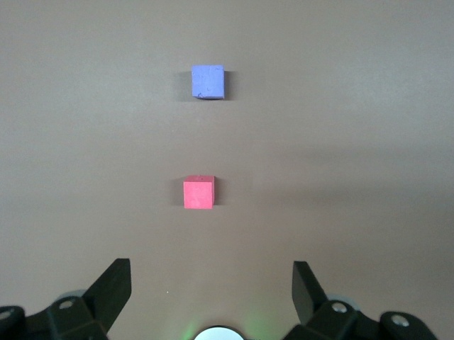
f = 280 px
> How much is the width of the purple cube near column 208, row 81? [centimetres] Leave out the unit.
6.4
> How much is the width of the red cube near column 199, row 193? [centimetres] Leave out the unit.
6.6
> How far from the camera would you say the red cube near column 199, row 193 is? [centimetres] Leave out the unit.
57.9
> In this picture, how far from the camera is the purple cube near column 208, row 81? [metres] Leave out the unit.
0.535
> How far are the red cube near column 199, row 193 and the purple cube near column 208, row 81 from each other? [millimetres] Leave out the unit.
227
